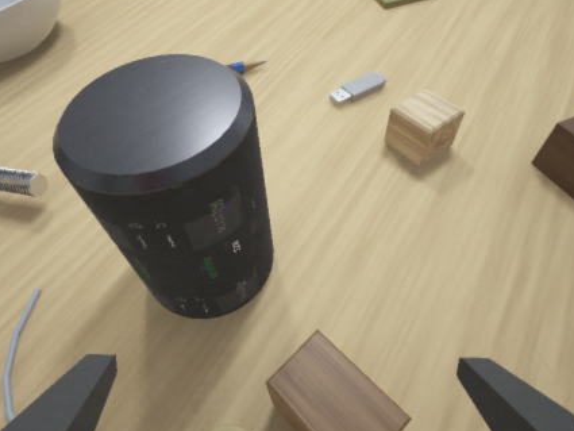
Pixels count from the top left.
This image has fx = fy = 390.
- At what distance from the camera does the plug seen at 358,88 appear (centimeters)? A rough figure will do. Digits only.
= 29
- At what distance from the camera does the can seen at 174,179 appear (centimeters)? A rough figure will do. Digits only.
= 11
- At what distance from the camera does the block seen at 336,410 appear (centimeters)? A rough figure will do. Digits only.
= 14
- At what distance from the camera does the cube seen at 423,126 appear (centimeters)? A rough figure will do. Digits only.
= 23
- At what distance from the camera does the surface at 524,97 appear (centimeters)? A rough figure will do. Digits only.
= 29
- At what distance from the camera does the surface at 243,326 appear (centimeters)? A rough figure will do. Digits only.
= 20
